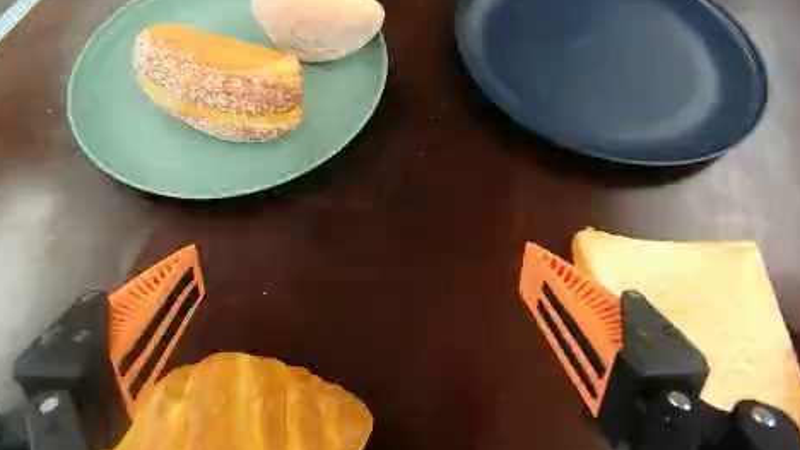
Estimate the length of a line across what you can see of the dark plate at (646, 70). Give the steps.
Real size ≈ 25.8 cm
Edge pixels: (457, 9), (765, 108)
Size in the image = √((765 − 457)² + (108 − 9)²) = 324 px
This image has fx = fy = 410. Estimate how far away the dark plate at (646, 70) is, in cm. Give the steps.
Depth = focal length × real size / size in the image = 410 × 25.8 / 324 = 32.6 cm
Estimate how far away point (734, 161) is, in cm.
30.5
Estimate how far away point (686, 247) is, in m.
0.25
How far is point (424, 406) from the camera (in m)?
0.22
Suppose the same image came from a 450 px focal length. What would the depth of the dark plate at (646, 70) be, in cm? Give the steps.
Depth = focal length × real size / size in the image = 450 × 25.8 / 324 = 35.8 cm
